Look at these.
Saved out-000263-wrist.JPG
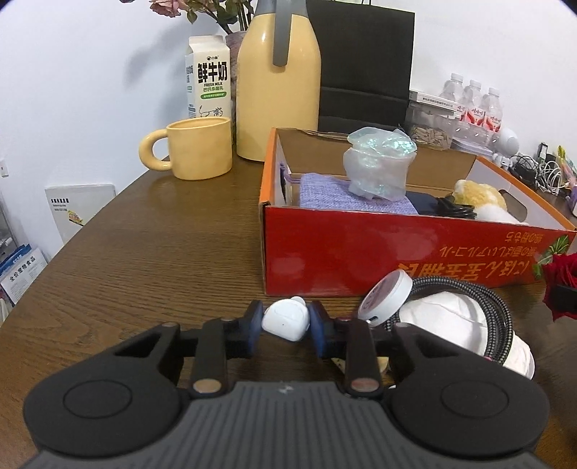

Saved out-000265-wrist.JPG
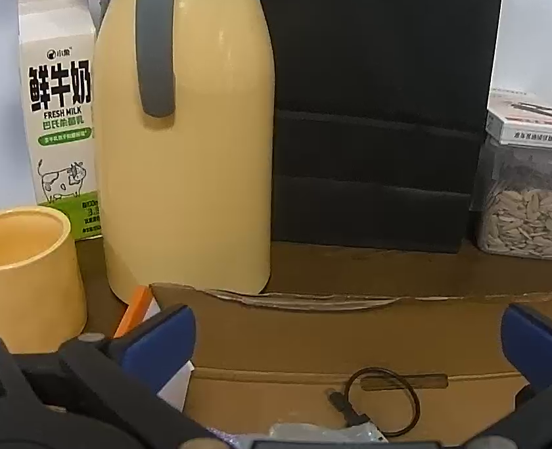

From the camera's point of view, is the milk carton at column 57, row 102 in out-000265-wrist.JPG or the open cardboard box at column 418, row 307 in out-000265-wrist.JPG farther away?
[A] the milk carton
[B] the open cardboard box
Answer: A
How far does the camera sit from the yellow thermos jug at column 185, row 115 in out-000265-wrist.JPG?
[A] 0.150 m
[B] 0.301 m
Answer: B
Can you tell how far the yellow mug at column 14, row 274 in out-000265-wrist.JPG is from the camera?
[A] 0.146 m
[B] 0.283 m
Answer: B
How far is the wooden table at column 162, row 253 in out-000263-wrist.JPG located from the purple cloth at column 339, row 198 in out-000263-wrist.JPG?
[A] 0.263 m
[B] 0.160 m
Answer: B
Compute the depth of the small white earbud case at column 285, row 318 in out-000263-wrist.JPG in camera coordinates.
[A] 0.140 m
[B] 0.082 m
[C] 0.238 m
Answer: A
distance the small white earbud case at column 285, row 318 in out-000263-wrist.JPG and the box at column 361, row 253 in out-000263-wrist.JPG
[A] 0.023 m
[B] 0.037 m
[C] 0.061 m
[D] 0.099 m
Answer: C
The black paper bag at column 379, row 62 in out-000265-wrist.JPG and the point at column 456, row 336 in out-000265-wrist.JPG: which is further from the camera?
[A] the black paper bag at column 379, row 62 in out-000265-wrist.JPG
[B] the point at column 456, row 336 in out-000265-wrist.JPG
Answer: A
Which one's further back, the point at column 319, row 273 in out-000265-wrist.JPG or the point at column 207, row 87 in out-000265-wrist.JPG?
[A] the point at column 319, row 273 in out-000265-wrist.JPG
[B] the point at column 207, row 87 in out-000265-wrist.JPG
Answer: A
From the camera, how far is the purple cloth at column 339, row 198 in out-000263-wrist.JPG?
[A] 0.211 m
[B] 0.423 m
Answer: A
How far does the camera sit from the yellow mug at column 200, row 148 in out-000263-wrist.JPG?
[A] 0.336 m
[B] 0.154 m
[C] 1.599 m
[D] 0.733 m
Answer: A
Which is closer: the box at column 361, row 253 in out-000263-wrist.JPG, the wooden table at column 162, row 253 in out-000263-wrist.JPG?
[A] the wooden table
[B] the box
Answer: B
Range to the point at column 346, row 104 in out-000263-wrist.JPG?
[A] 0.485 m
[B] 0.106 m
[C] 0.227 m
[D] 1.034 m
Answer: A
